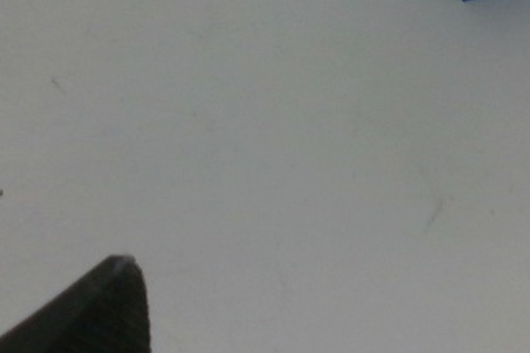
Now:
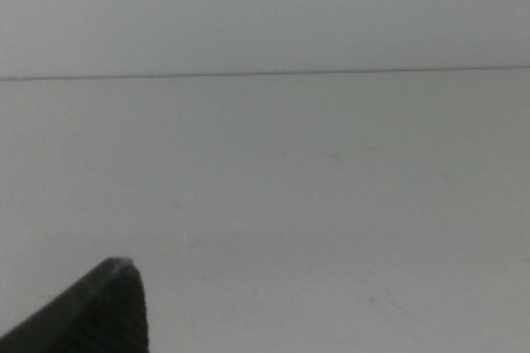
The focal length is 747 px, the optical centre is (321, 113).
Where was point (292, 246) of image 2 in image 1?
out of view
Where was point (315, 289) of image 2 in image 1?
out of view
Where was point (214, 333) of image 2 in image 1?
out of view
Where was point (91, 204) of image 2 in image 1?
out of view
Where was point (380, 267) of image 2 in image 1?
out of view
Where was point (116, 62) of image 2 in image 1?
out of view
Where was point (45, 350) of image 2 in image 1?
on the gripper
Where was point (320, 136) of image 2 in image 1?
out of view
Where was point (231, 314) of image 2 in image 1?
out of view
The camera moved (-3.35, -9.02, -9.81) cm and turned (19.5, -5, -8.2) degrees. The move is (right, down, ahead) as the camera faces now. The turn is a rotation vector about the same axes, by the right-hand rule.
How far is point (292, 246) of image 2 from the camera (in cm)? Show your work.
Same point in image 1: out of view, so can't triangulate
Depth by eye: about 55.9 cm
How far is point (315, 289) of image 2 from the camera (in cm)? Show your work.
Same point in image 1: out of view, so can't triangulate
Depth by eye: about 53.5 cm
